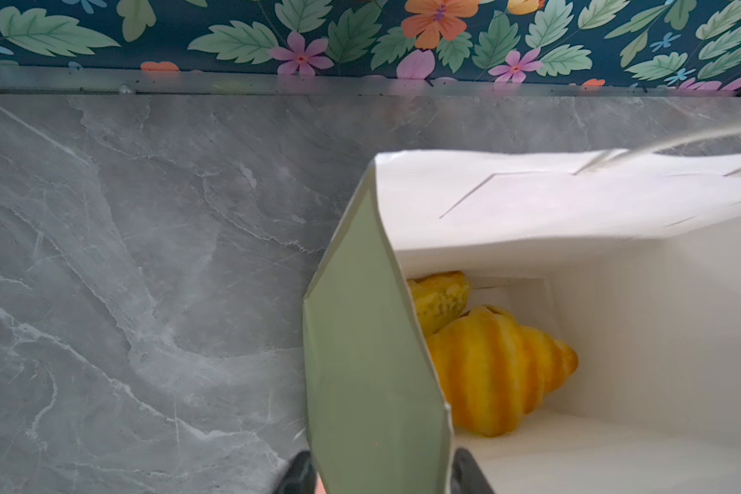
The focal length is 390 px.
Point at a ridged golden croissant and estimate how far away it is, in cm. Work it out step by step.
Pixel: (503, 363)
Endpoints: (453, 322), (534, 409)
Size in the image = sqrt((534 - 453)^2 + (409 - 322)^2) = 119 px
Actual size: about 7.6 cm
Distance from the camera = focal length * actual size / size in the image = 390 * 7.6 / 119 = 24.9 cm
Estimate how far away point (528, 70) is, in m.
0.468
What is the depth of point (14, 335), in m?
0.290
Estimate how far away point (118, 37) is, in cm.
33.8
